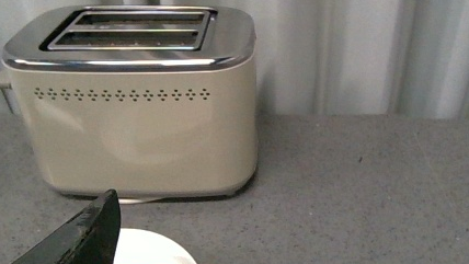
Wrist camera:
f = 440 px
how wide the toaster is (metres)? Answer in a sentence.
Answer:
The width of the toaster is 0.237 m.
Depth estimate for the toaster, please. I need it in metres. Answer in a sentence.
Answer:
The distance between the lens and the toaster is 0.426 m.
distance from camera to the plate (metres)? Answer in a sentence.
Answer:
Looking through the camera, the plate is about 0.427 m away.
